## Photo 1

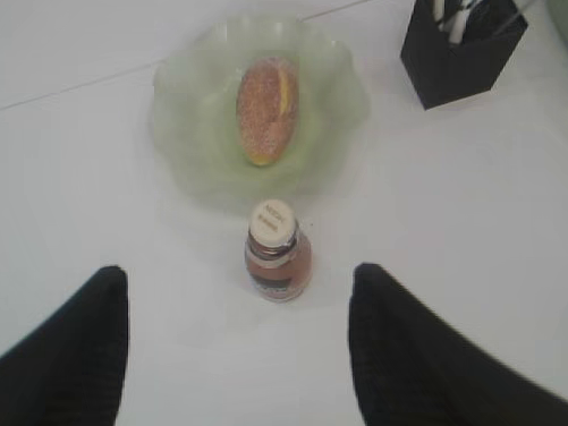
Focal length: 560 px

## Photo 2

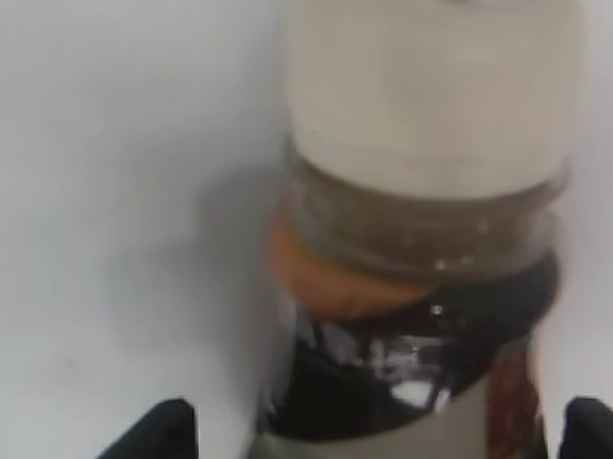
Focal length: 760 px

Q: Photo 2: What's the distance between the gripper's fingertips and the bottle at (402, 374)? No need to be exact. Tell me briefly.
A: It measures 0.04 m.
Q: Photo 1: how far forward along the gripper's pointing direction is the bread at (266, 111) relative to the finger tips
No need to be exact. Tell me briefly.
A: 0.42 m or so.
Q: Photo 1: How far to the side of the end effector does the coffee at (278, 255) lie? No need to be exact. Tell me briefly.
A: Estimate: 0.03 m to the right.
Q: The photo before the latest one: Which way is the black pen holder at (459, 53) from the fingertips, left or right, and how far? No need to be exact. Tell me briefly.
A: Should be 0.20 m to the right.
